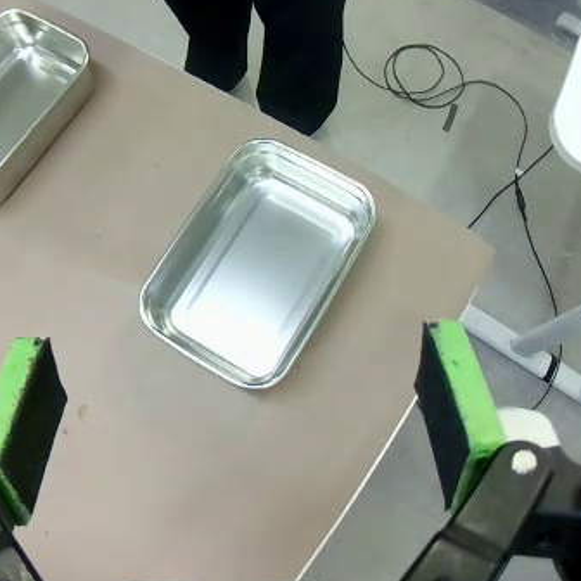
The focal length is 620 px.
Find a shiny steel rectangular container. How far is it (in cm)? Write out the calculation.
Location: (248, 277)
Opposite edges: (190, 216), (327, 304)
Size in the image = sqrt((327 - 190)^2 + (304 - 216)^2) = 163 px
Actual size ≈ 13.0 cm
Depth = focal length * actual size / size in the image = 620 * 13.0 / 163 = 49.4 cm
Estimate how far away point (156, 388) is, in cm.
49.5
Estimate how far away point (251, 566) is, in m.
0.435
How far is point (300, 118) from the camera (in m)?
1.429
